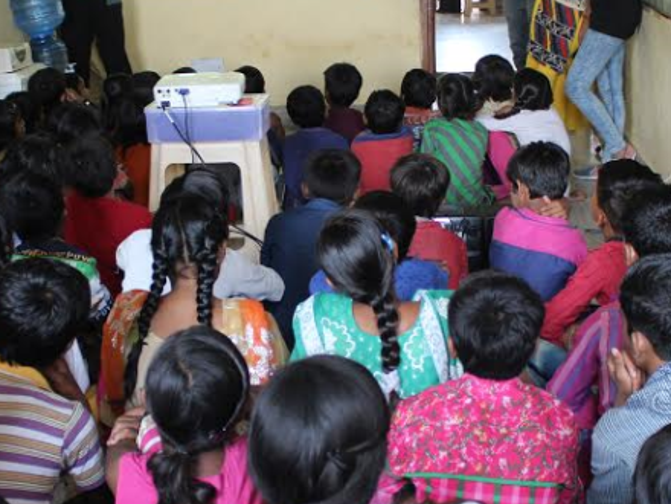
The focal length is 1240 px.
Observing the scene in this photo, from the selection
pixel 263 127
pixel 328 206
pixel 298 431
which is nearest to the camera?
pixel 298 431

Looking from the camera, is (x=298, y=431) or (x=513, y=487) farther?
(x=513, y=487)

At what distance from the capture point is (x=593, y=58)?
5.60m

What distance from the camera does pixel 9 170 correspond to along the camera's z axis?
3.46 metres

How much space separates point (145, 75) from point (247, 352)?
3.25 meters

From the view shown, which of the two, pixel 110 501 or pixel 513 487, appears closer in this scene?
pixel 513 487

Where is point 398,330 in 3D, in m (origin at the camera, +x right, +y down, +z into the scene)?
(0.11, 0.14, 2.18)

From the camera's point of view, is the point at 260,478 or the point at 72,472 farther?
the point at 72,472

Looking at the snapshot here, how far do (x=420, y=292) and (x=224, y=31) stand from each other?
5168 millimetres

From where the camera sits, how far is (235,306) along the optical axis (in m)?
2.36

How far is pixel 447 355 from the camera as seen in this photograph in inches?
86.1

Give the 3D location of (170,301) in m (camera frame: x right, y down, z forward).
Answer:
(-0.32, 0.10, 2.38)

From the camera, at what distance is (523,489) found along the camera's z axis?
1.80 meters

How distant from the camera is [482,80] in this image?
4637 mm

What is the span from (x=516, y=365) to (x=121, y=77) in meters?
4.05

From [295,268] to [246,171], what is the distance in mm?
1106

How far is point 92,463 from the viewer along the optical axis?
206 cm

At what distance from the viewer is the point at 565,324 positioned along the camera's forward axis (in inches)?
107

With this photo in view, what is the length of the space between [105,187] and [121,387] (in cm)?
104

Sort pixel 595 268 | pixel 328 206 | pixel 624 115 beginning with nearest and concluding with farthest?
1. pixel 595 268
2. pixel 328 206
3. pixel 624 115

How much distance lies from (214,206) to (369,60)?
4755 mm

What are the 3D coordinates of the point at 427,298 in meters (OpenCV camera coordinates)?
(0.16, 0.08, 2.21)

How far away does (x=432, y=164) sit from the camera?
3.15 m
